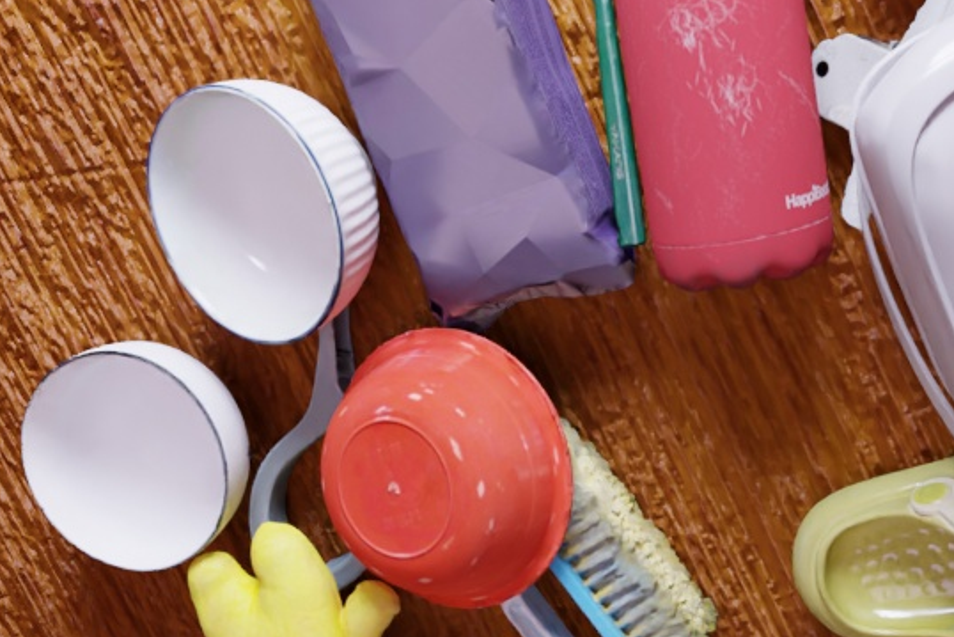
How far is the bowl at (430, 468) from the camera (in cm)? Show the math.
Edges: (451, 327), (451, 608)
True size ~ 12.5 cm
Apparent size = 608 - 327 = 281 px
Focal length ~ 1630 px
Distance from the camera = focal length * true size / apparent size = 1630 * 12.5 / 281 = 72.5 cm
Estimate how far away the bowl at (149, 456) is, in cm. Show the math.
Edges: (140, 340), (140, 572)
True size ~ 11.5 cm
Apparent size = 572 - 340 = 232 px
Distance from the camera = focal length * true size / apparent size = 1630 * 11.5 / 232 = 80.8 cm
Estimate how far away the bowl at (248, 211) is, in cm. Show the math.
Edges: (262, 81), (262, 343)
True size ~ 11.8 cm
Apparent size = 343 - 81 = 262 px
Distance from the camera = focal length * true size / apparent size = 1630 * 11.8 / 262 = 73.4 cm
